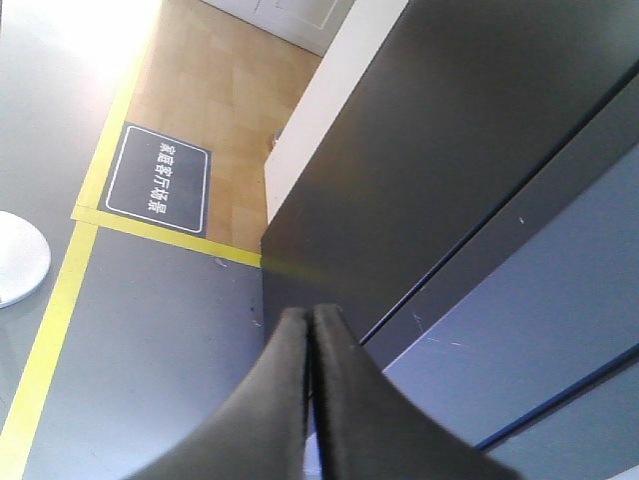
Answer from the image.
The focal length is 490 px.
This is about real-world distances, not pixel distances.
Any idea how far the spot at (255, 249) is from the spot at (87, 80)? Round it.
About 88 centimetres

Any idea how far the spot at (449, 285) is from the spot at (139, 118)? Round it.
About 138 centimetres

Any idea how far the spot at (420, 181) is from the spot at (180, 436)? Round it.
About 74 centimetres

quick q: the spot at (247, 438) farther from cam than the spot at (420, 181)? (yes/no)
No

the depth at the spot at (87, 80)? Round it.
About 177 centimetres

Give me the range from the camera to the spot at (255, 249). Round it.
About 155 centimetres

